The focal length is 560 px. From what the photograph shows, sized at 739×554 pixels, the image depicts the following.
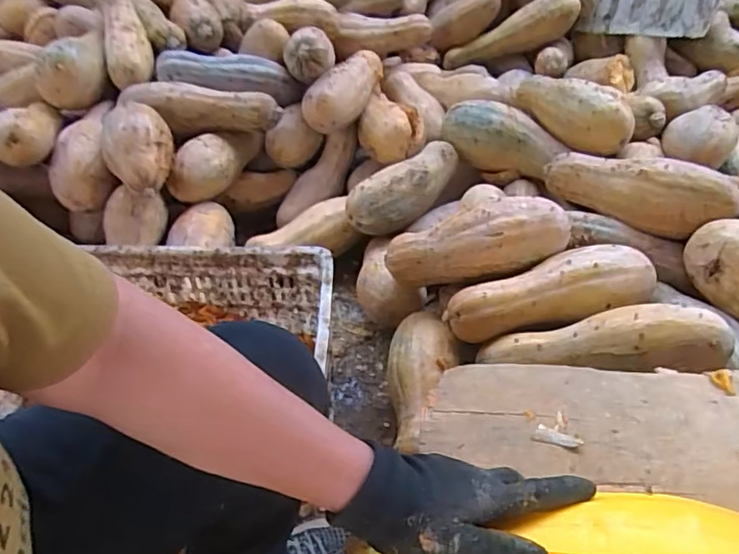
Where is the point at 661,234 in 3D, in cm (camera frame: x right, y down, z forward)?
(51.2, -7.3, 96.7)

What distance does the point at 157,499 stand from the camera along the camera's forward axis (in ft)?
1.25

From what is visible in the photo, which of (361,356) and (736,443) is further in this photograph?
(361,356)

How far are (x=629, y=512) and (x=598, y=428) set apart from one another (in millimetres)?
196

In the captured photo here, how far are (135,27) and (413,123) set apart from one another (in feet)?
1.91

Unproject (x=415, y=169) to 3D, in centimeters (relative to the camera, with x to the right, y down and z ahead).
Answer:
(9.6, -21.8, 114.9)

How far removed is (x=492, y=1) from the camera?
158.3 centimetres

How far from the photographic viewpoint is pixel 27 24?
1.37 m

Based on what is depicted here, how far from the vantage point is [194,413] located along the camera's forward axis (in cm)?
31.7

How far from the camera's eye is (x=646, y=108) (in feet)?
3.77

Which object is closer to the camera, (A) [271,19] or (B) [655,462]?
(B) [655,462]

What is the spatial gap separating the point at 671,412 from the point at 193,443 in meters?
0.47

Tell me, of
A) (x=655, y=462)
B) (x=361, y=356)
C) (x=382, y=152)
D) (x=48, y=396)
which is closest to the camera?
(x=48, y=396)

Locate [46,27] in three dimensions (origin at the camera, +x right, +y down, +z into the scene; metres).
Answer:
(-0.745, -0.574, 1.332)

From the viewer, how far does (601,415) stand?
551 millimetres

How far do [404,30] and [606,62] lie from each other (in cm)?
52.2

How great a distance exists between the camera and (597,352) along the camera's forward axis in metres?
0.77

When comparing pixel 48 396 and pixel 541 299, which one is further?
pixel 541 299

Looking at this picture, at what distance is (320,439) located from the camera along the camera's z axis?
0.33 m

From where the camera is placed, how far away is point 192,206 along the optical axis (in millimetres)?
1135

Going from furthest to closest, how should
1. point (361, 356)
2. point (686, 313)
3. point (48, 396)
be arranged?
1. point (361, 356)
2. point (686, 313)
3. point (48, 396)

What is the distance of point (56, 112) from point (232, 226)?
0.40m

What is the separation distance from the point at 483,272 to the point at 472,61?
3.301 feet
